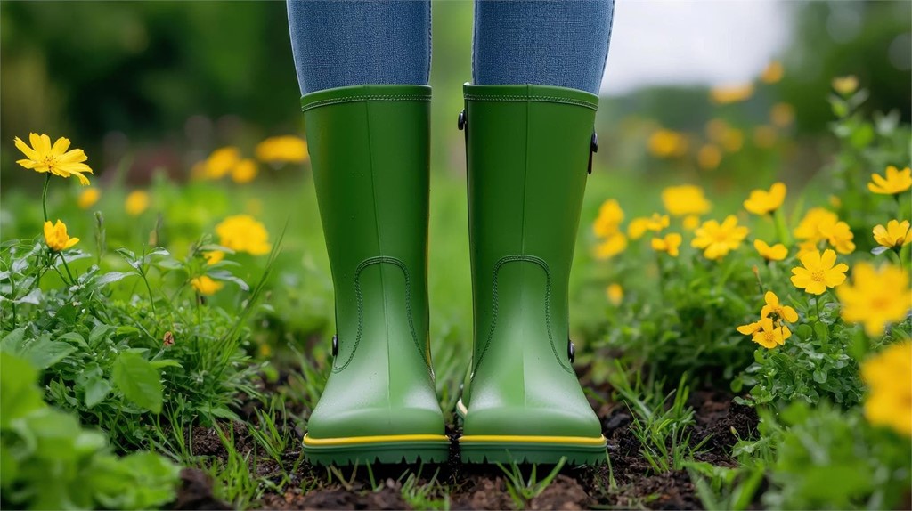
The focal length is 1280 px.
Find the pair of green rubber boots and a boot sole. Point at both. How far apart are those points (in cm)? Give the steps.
Pair of green rubber boots: pixel (504, 275), depth ≈ 110.3 cm
Boot sole: pixel (533, 449), depth ≈ 100.6 cm
Gap in the image plane ≈ 13.6 cm
Depth gap = 110.3 − 100.6 = 9.7 cm
Distance = √(gap in the image plane² + depth gap²) = √(13.6² + 9.7²) = 16.7 cm
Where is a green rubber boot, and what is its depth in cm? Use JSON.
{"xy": [375, 276], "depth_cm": 110.3}
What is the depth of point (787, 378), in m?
1.068
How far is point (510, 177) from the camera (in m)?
1.090
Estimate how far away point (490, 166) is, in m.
1.096
